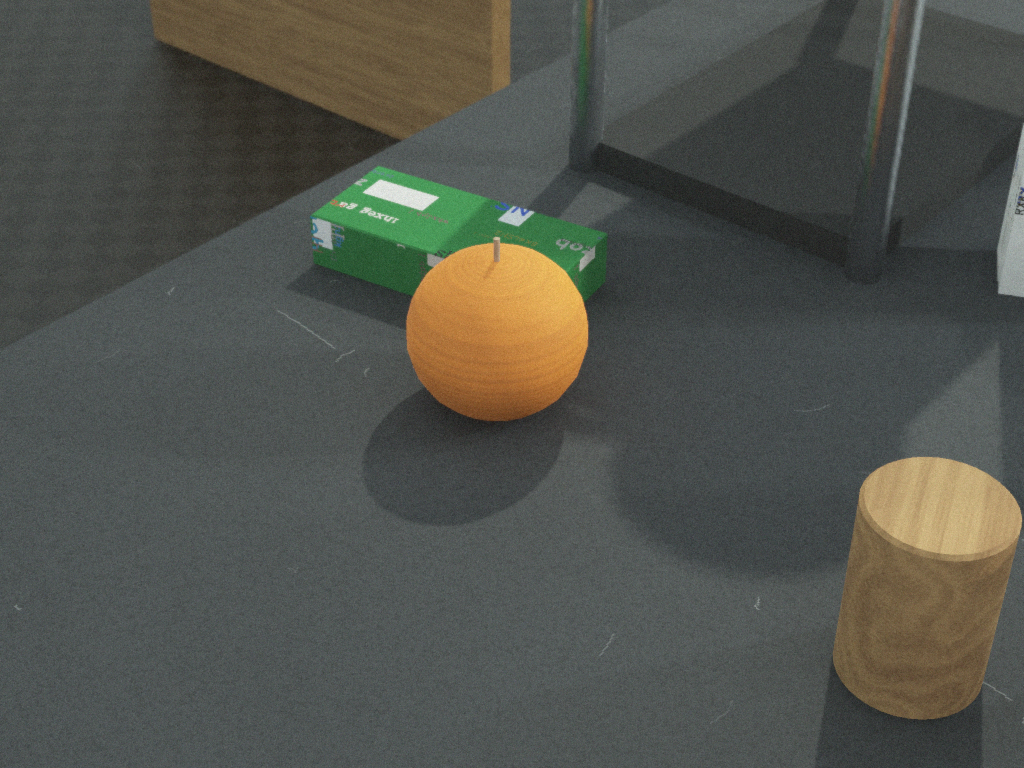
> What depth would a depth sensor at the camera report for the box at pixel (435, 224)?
about 75 cm
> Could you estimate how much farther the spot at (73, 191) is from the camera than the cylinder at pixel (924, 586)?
about 188 cm
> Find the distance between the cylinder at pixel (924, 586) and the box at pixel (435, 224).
about 32 cm
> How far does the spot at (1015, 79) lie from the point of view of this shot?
about 90 cm
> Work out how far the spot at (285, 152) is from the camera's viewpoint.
about 248 cm
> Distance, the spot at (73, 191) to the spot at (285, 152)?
about 32 cm
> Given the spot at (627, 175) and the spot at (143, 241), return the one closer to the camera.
the spot at (627, 175)
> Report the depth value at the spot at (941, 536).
about 50 cm
